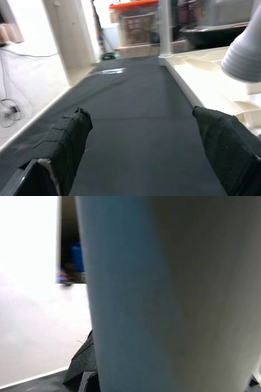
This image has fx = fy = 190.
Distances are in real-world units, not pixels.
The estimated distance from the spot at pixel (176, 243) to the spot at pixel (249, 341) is 4 cm.
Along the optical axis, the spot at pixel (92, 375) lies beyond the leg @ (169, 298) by 2 cm.
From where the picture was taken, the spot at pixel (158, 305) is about 4 cm away.
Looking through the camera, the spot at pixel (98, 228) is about 4 cm away.
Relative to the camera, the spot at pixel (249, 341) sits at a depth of 5 cm.
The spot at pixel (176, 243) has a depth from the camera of 4 cm.
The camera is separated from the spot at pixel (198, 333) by 5 cm.
